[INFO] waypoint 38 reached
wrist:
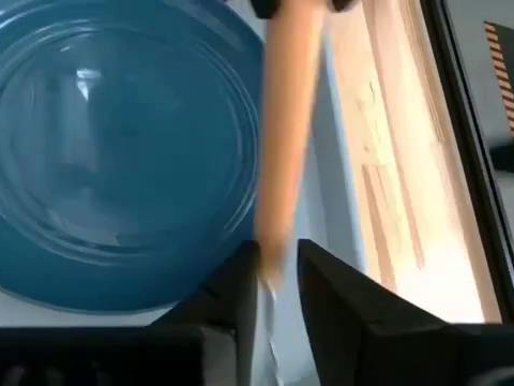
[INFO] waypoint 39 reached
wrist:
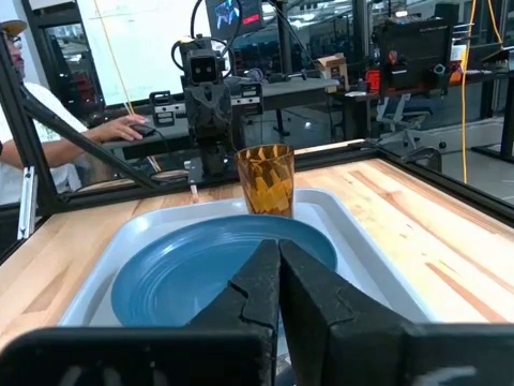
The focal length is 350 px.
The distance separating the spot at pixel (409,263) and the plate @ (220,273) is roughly 221 millimeters.
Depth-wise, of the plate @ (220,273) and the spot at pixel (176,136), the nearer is the plate @ (220,273).
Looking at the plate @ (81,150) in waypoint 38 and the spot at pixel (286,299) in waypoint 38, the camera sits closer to the plate @ (81,150) in waypoint 38.
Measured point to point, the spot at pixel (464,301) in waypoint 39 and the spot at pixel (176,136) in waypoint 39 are 871 millimeters apart.
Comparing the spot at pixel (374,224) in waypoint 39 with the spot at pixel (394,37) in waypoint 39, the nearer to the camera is the spot at pixel (374,224) in waypoint 39.
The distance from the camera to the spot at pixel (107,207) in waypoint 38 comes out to 224 millimeters.
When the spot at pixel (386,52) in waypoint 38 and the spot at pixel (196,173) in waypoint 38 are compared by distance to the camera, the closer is the spot at pixel (196,173) in waypoint 38.
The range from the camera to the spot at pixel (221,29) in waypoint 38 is 257 millimeters.
